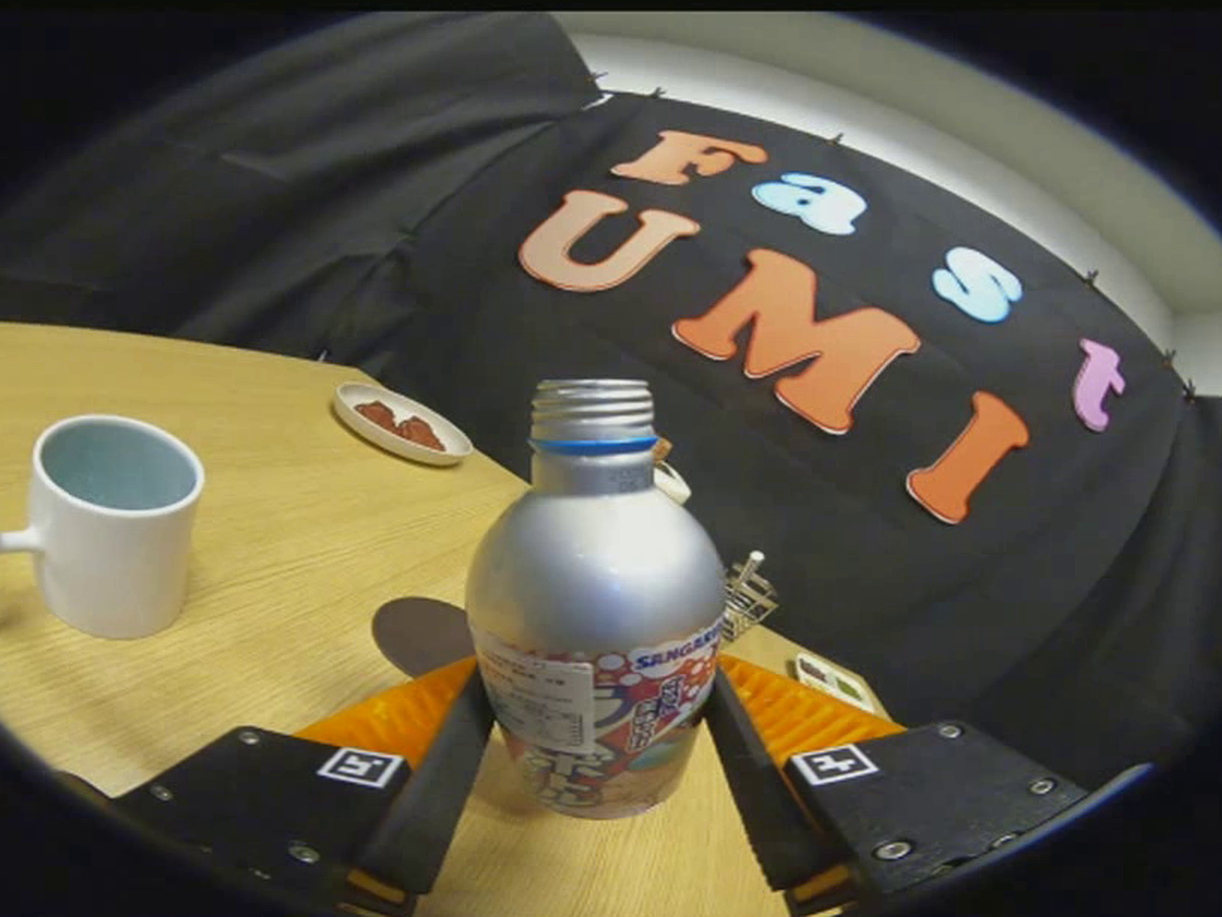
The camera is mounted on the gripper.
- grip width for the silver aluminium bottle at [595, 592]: 60 millimeters
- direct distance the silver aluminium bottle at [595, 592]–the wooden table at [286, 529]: 304 millimeters
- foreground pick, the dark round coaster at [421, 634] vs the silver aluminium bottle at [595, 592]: the silver aluminium bottle
